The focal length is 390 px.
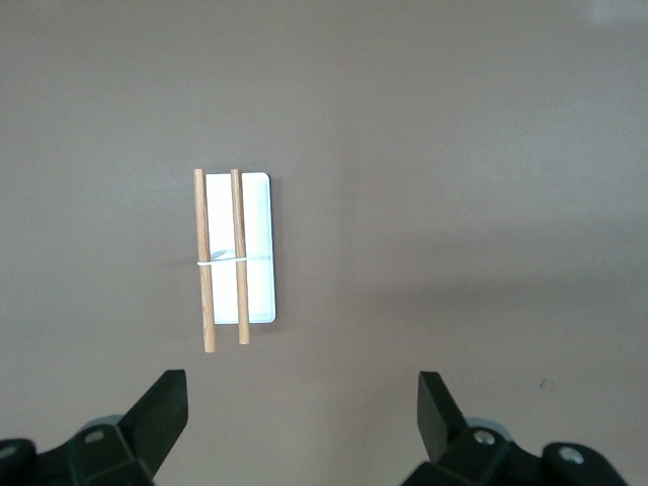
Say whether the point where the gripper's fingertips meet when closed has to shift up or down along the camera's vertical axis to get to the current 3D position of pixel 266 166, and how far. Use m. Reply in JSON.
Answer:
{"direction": "up", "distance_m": 0.191}

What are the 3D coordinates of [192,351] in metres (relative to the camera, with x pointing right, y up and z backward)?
(-0.224, -0.174, -0.653)

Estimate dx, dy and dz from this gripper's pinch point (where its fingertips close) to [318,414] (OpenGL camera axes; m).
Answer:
(-0.004, -0.221, -0.499)

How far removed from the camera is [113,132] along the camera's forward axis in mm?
618

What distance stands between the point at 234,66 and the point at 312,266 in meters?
0.338

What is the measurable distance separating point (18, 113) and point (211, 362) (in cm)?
50.1

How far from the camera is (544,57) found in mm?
610

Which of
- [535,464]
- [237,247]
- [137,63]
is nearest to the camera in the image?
[535,464]

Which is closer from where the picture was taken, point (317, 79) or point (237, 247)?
point (237, 247)

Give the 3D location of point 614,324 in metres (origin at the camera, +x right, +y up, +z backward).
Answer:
(0.480, -0.129, -0.650)

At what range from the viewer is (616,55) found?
24.03 inches

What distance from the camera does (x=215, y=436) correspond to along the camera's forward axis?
0.667m

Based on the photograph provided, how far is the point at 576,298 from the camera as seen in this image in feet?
2.119

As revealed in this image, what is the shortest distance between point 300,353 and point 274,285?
12.3cm

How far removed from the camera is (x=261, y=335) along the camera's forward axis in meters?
0.651

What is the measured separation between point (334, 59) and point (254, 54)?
12.5cm

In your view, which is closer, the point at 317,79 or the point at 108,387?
the point at 317,79

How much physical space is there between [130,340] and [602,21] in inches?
35.89

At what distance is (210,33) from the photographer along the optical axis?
0.605 meters

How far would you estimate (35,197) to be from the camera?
0.627m

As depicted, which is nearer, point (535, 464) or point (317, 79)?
point (535, 464)

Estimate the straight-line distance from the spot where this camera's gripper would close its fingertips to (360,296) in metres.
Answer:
0.485

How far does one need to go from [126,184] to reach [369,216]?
393mm

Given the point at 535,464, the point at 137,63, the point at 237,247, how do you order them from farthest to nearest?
the point at 137,63, the point at 237,247, the point at 535,464

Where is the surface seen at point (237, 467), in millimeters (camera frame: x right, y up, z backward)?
(-155, -380, -672)

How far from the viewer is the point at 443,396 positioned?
5.07 inches

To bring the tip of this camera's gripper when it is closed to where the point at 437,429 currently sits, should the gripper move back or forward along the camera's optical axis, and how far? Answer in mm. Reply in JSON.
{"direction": "back", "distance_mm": 41}
